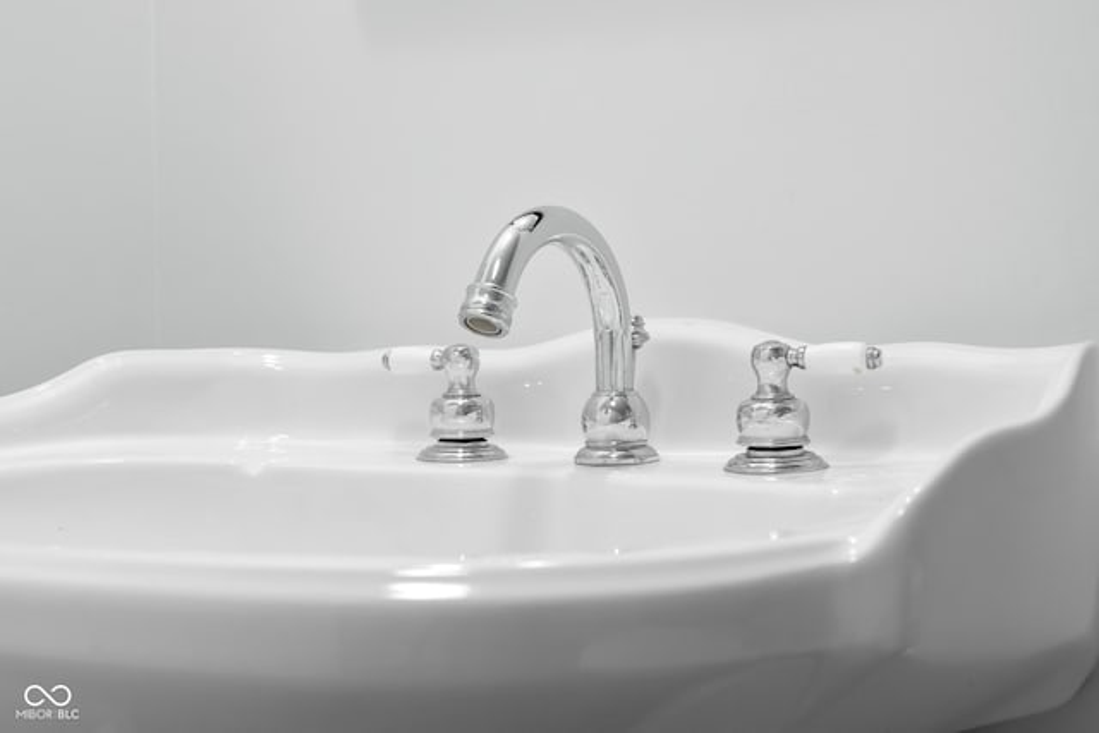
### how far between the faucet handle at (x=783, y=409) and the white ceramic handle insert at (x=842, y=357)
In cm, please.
They're about 5.6 cm apart.

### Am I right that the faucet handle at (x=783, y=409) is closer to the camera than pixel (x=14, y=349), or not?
yep

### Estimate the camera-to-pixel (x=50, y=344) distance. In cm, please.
It's roughly 152.2 cm from the lens.

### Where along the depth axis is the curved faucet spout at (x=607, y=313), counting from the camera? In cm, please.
It's about 116.3 cm away.

